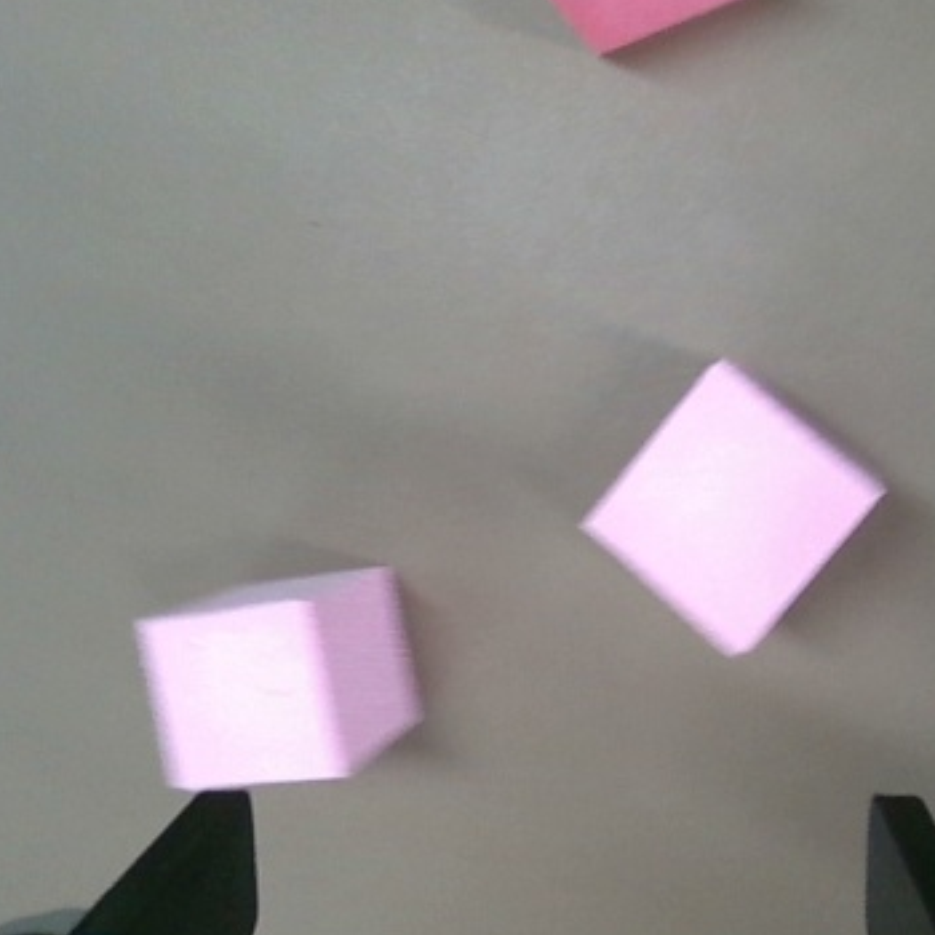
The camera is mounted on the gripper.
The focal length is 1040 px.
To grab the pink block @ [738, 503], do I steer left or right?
right

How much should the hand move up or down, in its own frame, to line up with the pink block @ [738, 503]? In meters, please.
Shift 0.039 m up.

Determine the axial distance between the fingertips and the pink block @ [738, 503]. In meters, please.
That'd be 0.136 m.

